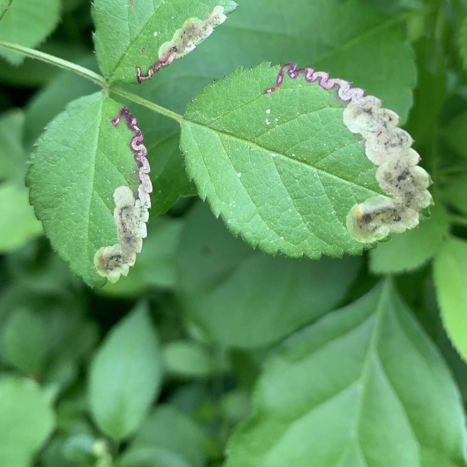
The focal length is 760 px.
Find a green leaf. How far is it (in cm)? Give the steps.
Pixel: (280, 42)
Opposite edges: (142, 122), (388, 18)
Size in the image = √((388 - 142)² + (122 - 18)²) = 267 px
True size ≈ 3.8 cm
Depth = focal length × true size / size in the image = 760 × 3.8 / 267 = 10.8 cm
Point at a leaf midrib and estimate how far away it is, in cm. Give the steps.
Pixel: (277, 153)
Opposite edges: (183, 117), (376, 191)
Size in the image = √((376 - 183)² + (191 - 117)²) = 207 px
True size ≈ 2.2 cm
Depth = focal length × true size / size in the image = 760 × 2.2 / 207 = 8.1 cm
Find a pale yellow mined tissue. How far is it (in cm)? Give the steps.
Pixel: (381, 155)
Opposite edges: (311, 67), (410, 228)
Size in the image = √((410 - 311)² + (228 - 67)²) = 189 px
True size ≈ 1.9 cm
Depth = focal length × true size / size in the image = 760 × 1.9 / 189 = 7.6 cm
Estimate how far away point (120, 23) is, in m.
0.086
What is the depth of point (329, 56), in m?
0.108
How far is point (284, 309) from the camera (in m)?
0.129
